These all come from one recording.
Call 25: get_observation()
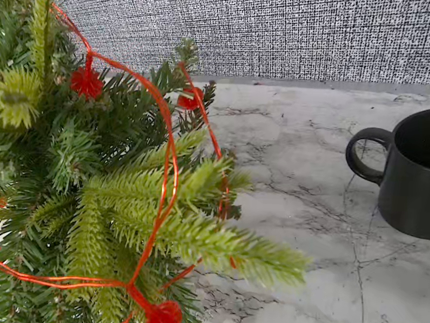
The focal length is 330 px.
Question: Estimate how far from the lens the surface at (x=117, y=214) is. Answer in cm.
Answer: Roughly 15.6 centimetres from the viewpoint.

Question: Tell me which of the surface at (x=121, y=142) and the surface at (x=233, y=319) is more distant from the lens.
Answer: The surface at (x=233, y=319) is farther.

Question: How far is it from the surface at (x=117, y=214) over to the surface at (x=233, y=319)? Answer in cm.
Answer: roughly 27.5 centimetres

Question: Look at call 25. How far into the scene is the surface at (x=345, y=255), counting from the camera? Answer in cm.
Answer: Approximately 41.6 centimetres.

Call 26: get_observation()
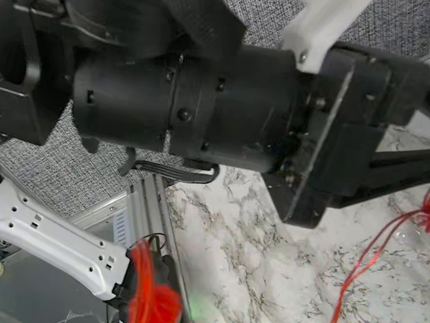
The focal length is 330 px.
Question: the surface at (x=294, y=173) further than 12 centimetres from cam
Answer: Yes.

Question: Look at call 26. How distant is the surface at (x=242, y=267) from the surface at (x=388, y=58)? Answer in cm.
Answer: I'd say 43.3 centimetres.

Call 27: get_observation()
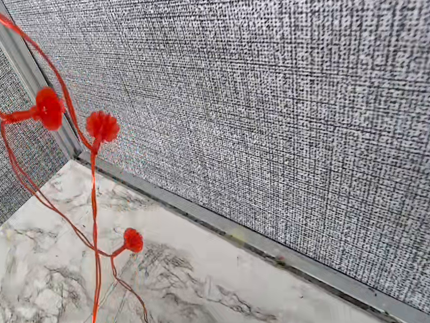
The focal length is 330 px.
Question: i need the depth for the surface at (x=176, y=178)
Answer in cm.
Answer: Its depth is about 57.4 centimetres.

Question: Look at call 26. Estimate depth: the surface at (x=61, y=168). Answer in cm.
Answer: I'd estimate 66.7 centimetres.

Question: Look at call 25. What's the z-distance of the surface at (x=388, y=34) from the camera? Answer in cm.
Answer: The camera is 54.3 centimetres from the surface at (x=388, y=34).

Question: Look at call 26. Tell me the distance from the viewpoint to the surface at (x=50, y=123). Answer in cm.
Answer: About 16.3 centimetres.

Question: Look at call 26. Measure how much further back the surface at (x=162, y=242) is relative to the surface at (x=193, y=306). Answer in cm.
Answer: My estimate is 10.2 centimetres.

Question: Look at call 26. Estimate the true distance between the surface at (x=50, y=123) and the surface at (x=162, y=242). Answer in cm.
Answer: Somewhere around 48.0 centimetres.

